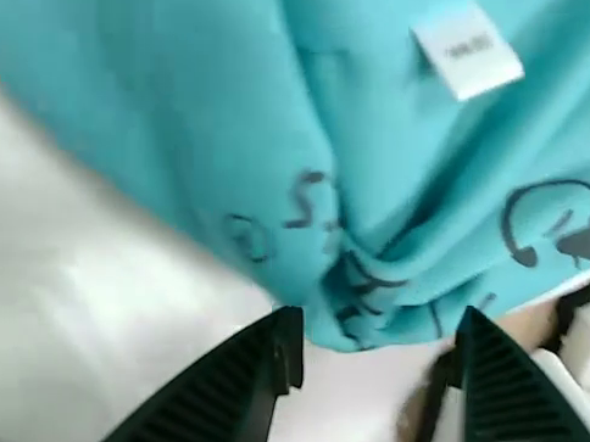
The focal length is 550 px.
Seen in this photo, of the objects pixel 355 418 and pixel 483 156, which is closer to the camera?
pixel 483 156

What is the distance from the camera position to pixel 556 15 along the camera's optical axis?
135mm

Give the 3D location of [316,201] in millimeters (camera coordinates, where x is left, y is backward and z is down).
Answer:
(-5, -127, -4)

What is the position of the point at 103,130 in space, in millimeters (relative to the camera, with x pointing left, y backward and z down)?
(45, -133, -21)

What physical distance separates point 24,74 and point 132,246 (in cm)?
5.4

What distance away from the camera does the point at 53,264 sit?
0.159 m

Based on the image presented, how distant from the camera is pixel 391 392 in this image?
22.3 cm

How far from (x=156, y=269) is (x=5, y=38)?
2.86 inches

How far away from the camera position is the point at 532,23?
0.136 metres

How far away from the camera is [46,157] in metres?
0.142

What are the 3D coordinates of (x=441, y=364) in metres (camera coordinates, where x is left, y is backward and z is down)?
(-0.059, -0.219, 0.058)

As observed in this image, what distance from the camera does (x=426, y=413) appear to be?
234 mm

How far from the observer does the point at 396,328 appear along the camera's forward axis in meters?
0.165

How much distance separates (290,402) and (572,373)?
11.3cm

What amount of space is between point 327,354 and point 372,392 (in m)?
0.033

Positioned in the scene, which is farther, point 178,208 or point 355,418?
point 355,418

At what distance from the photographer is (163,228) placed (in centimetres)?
15.9

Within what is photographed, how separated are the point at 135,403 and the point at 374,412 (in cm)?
9.6

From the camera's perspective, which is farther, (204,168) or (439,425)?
(439,425)

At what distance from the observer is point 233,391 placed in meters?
0.101

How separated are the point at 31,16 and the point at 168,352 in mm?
110
